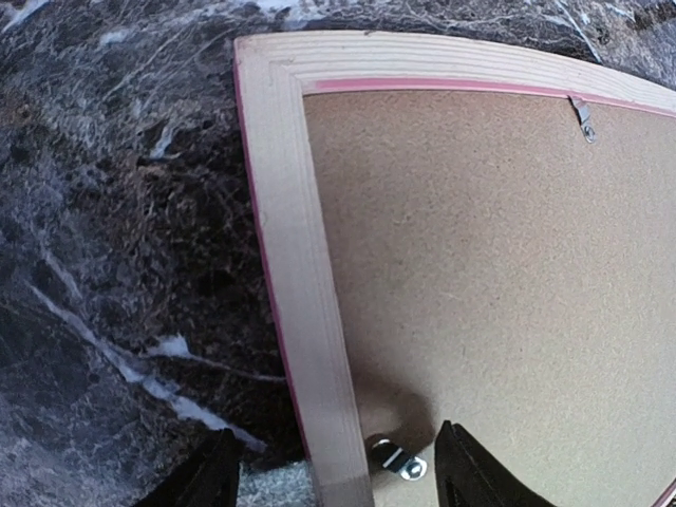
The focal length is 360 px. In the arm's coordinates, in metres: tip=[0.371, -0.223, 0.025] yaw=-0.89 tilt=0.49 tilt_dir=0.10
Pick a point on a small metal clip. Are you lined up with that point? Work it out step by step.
Small metal clip: pixel (581, 106)
Going straight down, the gripper lands at: (337, 446)
Gap right in the picture: about 0.111 m
Gap up in the picture: about 0.115 m
Picture right, in the arm's axes = (cos(yaw), sin(yaw)) = (cos(-0.89), sin(-0.89)) = (0.629, -0.777)
Picture up, in the arm's axes = (-sin(yaw), cos(yaw)) = (0.777, 0.629)
Move = gap right * picture right + gap up * picture up = 0.111 * (0.629, -0.777) + 0.115 * (0.777, 0.629) = (0.159, -0.014) m
New position = tip + move = (0.371, -0.223) + (0.159, -0.014) = (0.530, -0.237) m
Distance to move = sqrt(0.159^2 + (-0.014)^2) = 0.160 m
Lined up (within 0.02 m)? 0.160 >= 0.02, so no
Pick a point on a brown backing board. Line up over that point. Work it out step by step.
Brown backing board: pixel (503, 247)
Going straight down, the gripper lands at: (337, 446)
Gap right in the picture: about 0.058 m
Gap up in the picture: about 0.054 m
Picture right, in the arm's axes = (cos(yaw), sin(yaw)) = (cos(-0.89), sin(-0.89)) = (0.629, -0.777)
Picture up, in the arm's axes = (-sin(yaw), cos(yaw)) = (0.777, 0.629)
Move = gap right * picture right + gap up * picture up = 0.058 * (0.629, -0.777) + 0.054 * (0.777, 0.629) = (0.078, -0.011) m
New position = tip + move = (0.371, -0.223) + (0.078, -0.011) = (0.449, -0.234) m
Distance to move = sqrt(0.078^2 + (-0.011)^2) = 0.079 m
Lined up to begin with (within 0.02 m)? 0.079 >= 0.02, so no
